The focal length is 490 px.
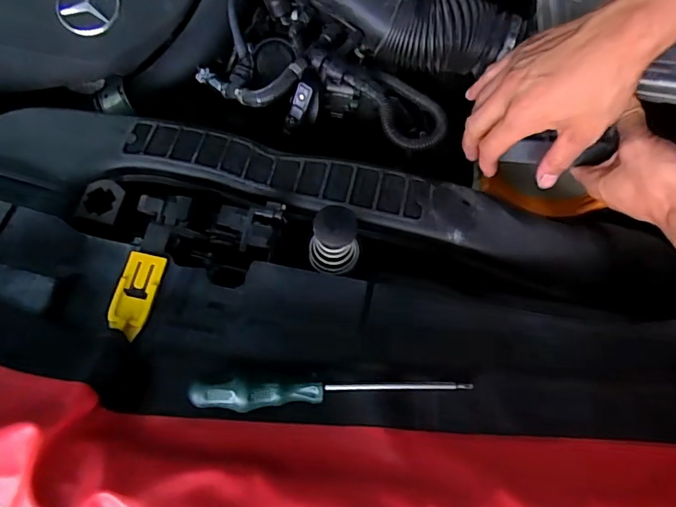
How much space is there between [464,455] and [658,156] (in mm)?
262

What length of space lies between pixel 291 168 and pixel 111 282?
0.179 metres

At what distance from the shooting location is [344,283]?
0.376 metres

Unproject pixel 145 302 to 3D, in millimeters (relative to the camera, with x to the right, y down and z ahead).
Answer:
(-139, 35, 351)

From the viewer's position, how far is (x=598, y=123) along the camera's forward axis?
36.2cm

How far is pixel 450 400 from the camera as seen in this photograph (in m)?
0.324

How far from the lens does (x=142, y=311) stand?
348 millimetres

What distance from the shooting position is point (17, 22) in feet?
1.751

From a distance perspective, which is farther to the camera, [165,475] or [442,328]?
[442,328]

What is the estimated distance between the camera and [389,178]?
0.442 meters

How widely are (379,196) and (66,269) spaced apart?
263 mm

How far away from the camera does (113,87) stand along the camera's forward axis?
546 mm

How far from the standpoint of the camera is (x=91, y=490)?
0.266m

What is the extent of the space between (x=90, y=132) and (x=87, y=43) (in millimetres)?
141

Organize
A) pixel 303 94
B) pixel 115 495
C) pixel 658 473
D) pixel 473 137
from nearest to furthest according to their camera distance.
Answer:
1. pixel 115 495
2. pixel 658 473
3. pixel 473 137
4. pixel 303 94

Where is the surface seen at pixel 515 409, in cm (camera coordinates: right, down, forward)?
(11.9, 10.4, 32.4)

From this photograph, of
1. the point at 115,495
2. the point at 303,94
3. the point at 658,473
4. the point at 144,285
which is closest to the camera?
the point at 115,495

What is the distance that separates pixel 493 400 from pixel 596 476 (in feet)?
0.234

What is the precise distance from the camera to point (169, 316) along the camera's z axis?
0.358 m

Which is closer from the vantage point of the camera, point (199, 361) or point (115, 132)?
point (199, 361)

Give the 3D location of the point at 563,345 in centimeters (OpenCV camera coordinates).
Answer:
(16.9, 6.9, 36.2)

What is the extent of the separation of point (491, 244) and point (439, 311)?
95 mm
